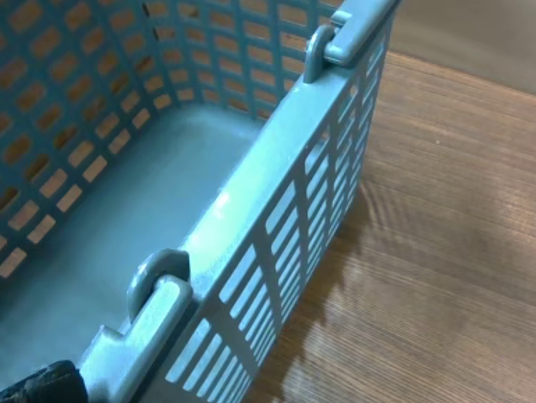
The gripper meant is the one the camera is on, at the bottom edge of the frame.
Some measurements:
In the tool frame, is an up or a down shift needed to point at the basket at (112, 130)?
down
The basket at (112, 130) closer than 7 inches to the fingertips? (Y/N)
N
